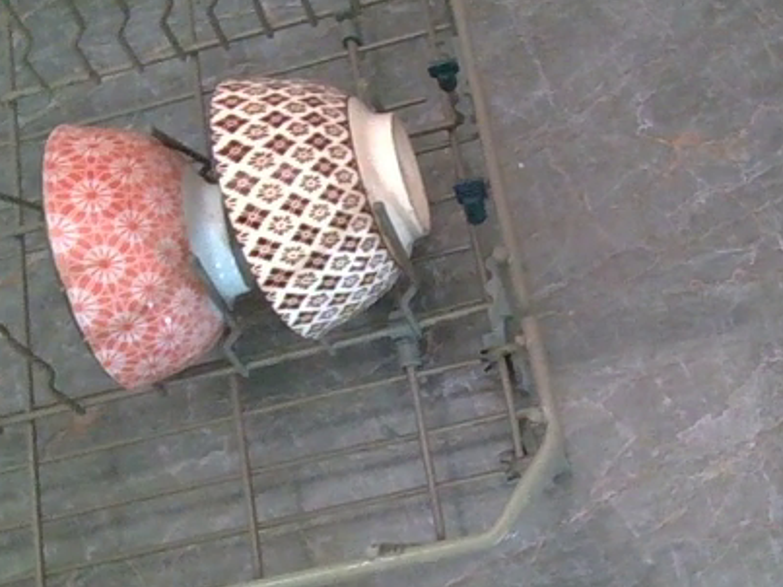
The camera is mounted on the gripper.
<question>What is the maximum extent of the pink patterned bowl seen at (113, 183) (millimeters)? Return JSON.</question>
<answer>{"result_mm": 105}</answer>
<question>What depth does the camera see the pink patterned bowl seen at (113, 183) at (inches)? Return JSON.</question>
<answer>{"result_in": 11.4}</answer>
